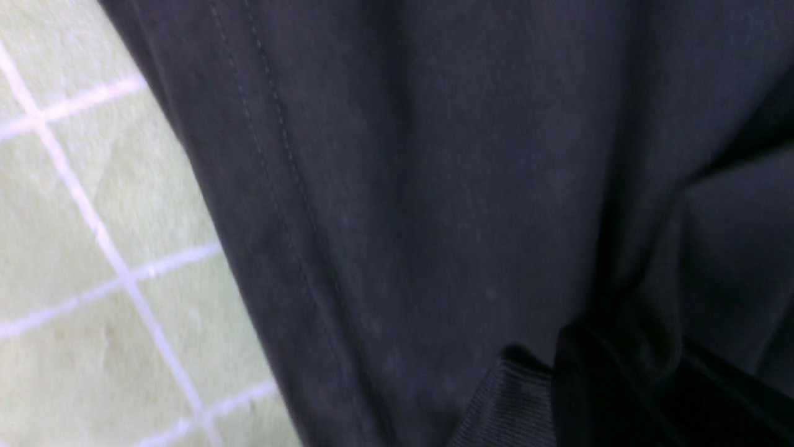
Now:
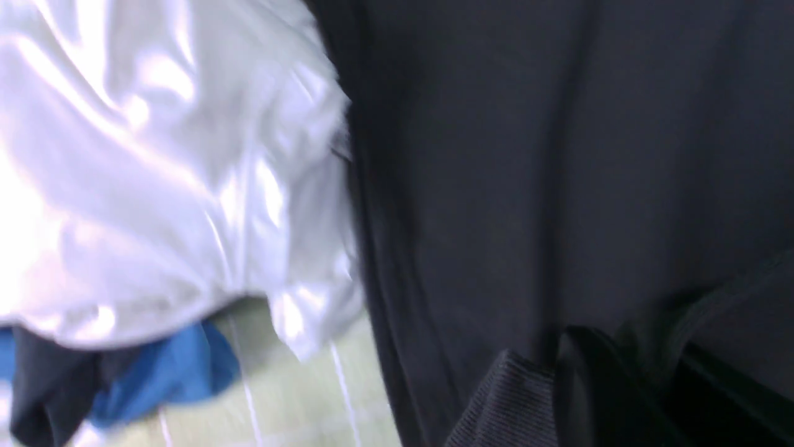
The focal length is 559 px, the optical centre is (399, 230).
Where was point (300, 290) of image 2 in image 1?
out of view
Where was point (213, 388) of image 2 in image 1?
out of view
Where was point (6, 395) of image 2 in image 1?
out of view
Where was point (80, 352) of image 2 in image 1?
out of view
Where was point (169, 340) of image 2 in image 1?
out of view
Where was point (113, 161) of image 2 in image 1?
out of view
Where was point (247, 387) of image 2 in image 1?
out of view
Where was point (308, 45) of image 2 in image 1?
out of view
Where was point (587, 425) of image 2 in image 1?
on the gripper
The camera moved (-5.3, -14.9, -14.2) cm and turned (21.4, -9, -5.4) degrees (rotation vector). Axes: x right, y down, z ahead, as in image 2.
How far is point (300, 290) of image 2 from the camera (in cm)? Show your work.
In image 1: out of view, so can't triangulate
Depth: about 25.3 cm
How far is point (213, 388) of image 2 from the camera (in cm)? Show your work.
In image 1: out of view, so can't triangulate
Depth: about 25.0 cm
